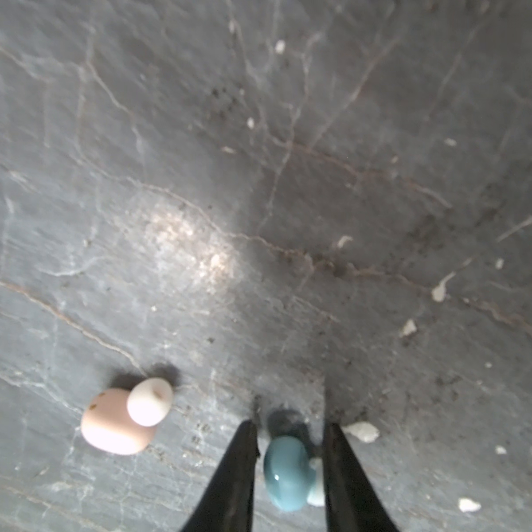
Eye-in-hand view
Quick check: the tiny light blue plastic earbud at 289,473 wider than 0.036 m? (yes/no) No
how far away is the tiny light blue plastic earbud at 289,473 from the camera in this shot 0.091 m
